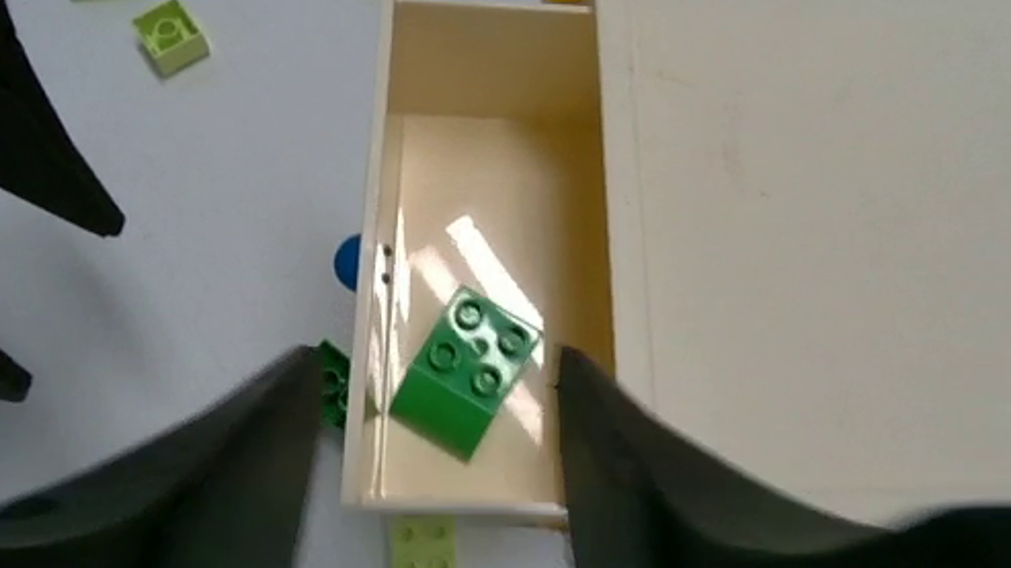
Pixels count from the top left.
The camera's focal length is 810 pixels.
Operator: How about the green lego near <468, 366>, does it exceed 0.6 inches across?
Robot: yes
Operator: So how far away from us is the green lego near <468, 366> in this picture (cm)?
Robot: Roughly 25.8 centimetres.
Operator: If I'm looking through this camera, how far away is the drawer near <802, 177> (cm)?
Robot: The depth is 22.5 centimetres.
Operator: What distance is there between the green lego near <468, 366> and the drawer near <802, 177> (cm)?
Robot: That's roughly 11.5 centimetres.
